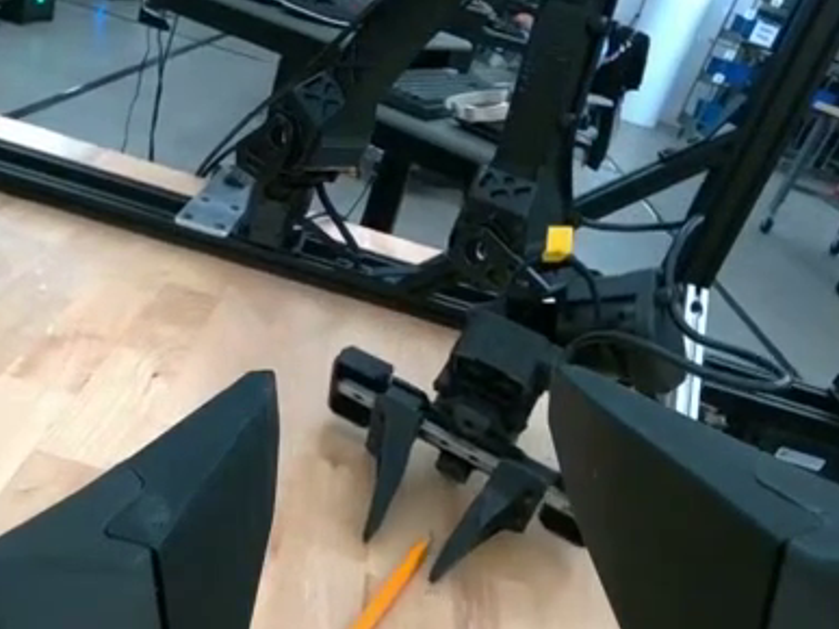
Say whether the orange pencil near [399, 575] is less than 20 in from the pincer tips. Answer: yes
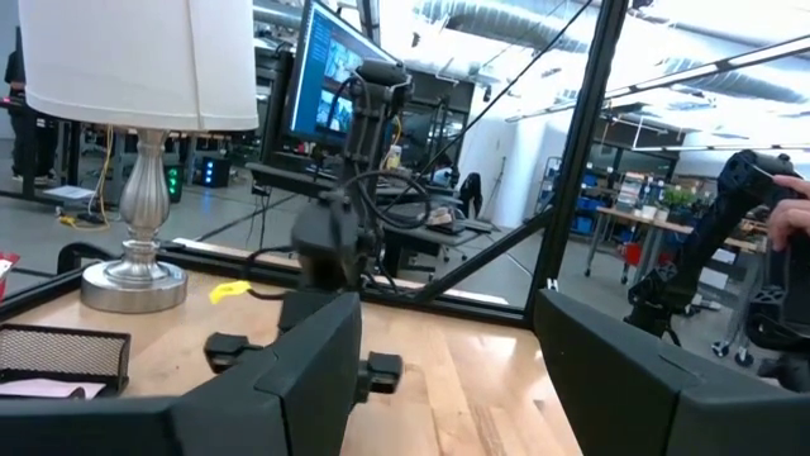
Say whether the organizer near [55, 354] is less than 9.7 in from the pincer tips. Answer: no
